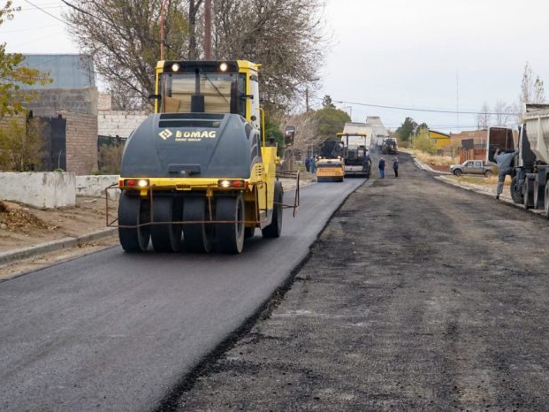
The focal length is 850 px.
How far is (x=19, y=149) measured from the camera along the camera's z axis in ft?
65.2

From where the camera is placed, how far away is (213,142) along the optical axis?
12908 mm

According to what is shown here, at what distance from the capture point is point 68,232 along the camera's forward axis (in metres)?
15.6

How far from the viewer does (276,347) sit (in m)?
7.01

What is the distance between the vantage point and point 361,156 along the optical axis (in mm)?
59615

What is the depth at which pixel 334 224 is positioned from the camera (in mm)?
19701

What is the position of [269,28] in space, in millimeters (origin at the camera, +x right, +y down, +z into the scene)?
(-216, -7214, 34438)

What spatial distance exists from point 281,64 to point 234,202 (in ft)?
72.9

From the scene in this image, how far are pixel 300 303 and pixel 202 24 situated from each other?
2874cm

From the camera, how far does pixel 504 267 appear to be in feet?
39.9

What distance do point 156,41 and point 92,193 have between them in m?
9.89

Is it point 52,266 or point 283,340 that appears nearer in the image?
point 283,340

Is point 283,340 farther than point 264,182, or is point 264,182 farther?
point 264,182

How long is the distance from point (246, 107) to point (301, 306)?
22.2 feet

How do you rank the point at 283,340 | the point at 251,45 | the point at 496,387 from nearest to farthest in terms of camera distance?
the point at 496,387 → the point at 283,340 → the point at 251,45

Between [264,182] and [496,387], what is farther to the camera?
[264,182]

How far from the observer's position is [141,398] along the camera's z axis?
5513 millimetres

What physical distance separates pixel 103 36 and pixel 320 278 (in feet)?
81.2

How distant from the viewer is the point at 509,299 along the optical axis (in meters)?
9.43

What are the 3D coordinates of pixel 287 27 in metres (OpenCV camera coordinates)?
(0.54, -7.24, 34.41)

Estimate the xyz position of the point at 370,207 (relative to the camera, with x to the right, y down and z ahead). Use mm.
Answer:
(2961, 41, 25995)

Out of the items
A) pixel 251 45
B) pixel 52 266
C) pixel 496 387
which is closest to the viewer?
pixel 496 387

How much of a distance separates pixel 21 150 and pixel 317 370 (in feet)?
50.3
